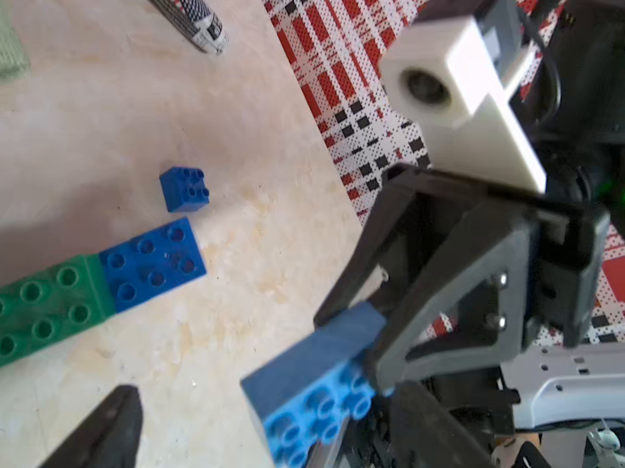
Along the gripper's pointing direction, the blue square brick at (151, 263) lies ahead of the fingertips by 9.1 centimetres.
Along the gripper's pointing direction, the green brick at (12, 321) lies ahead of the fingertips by 5.9 centimetres.
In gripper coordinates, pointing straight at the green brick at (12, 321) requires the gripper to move down.
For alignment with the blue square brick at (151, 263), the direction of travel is left.
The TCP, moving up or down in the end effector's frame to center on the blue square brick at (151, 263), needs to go 2.8 centimetres down.
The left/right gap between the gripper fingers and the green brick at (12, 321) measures 11.1 centimetres to the left.
